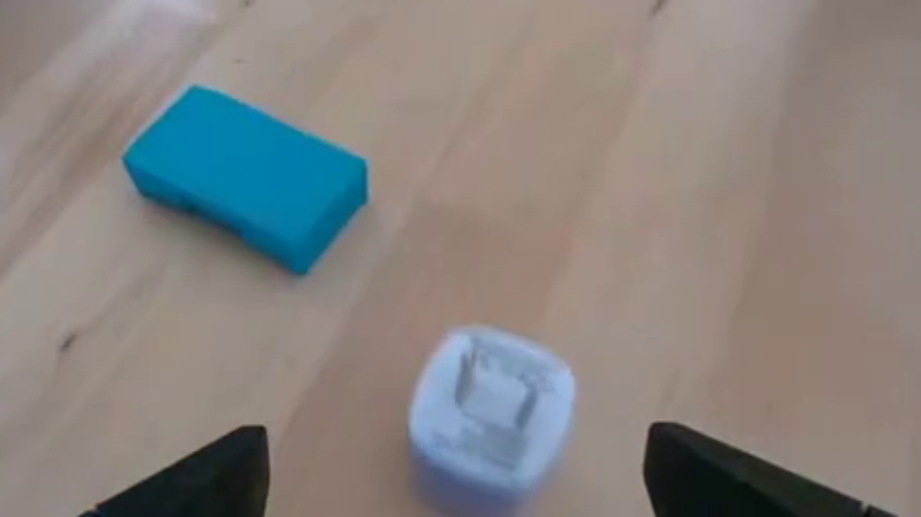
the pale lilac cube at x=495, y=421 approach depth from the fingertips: 0.017 meters
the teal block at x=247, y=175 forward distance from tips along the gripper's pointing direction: 0.092 meters
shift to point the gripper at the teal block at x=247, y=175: Left by 0.054 meters, then up by 0.034 meters
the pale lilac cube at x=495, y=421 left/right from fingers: Right by 0.007 meters
